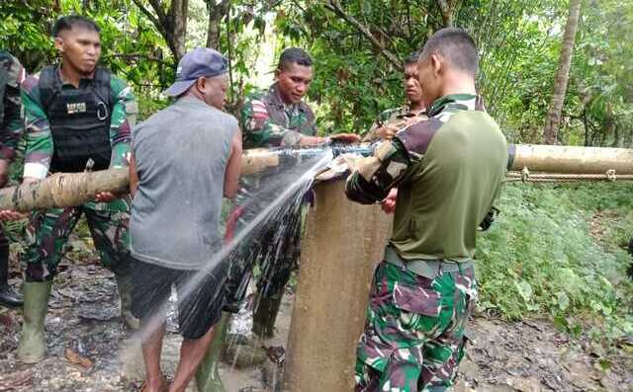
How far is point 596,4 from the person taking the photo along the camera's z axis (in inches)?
341

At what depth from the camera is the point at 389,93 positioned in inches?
211

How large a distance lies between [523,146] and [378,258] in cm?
100

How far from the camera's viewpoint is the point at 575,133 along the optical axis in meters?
14.8

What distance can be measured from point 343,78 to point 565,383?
331 cm

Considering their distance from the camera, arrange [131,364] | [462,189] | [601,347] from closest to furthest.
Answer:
[462,189] < [131,364] < [601,347]

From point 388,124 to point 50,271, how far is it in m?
2.26

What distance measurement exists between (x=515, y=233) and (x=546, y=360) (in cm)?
199

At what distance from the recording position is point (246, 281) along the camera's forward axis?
3.18m

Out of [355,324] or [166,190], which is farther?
[355,324]

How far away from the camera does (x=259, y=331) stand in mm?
3852

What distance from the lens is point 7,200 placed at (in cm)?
288

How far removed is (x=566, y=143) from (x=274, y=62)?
1151 cm

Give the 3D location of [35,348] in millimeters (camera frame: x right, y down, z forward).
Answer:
(-1739, 942, 3162)

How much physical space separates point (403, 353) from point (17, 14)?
457 cm

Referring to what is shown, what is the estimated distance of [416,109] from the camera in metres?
3.80

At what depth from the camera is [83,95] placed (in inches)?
121

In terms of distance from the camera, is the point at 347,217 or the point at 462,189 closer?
the point at 462,189

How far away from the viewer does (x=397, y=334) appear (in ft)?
7.00

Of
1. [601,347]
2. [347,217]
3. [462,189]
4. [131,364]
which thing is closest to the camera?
[462,189]

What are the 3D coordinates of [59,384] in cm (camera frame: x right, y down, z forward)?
(-150, 111, 300)

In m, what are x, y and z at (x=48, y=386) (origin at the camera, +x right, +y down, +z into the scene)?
(-1.55, 1.11, 2.97)

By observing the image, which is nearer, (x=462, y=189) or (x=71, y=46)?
(x=462, y=189)
